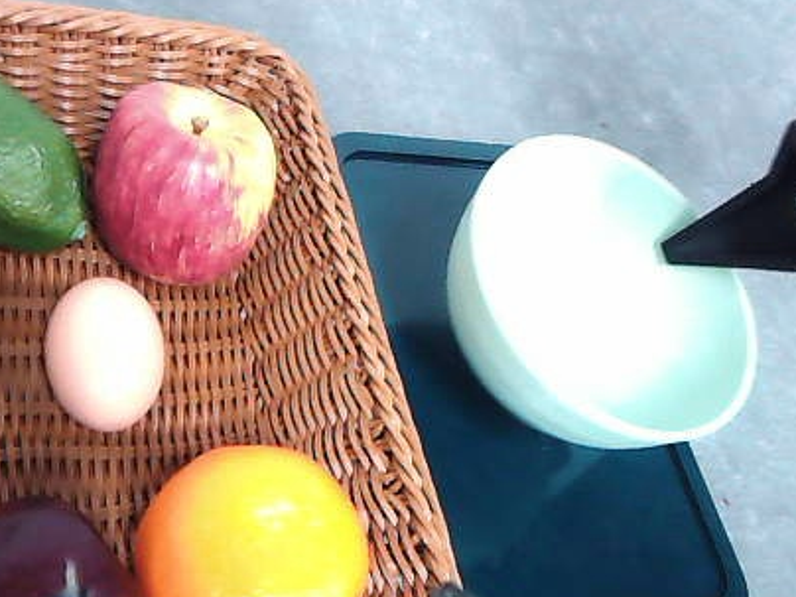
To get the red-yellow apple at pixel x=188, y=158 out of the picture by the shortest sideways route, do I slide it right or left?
Left
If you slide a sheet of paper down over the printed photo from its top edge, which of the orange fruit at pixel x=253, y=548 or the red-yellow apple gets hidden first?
The red-yellow apple
